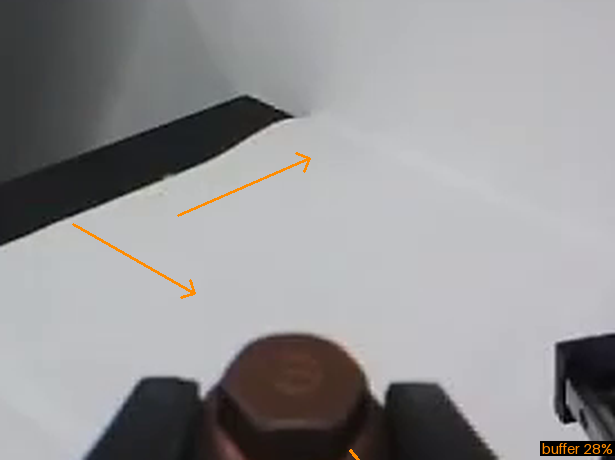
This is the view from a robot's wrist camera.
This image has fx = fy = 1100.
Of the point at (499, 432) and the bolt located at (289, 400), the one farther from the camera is the point at (499, 432).
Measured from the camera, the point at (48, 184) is 703 millimeters away.
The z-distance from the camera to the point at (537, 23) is 727 millimeters.
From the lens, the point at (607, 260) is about 719 millimeters away.
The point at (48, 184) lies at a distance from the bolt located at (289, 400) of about 614 millimeters.
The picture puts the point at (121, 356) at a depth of 562 millimeters.
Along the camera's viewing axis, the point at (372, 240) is 699 millimeters out.
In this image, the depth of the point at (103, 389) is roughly 538 millimeters.
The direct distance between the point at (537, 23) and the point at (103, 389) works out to 380 millimeters.
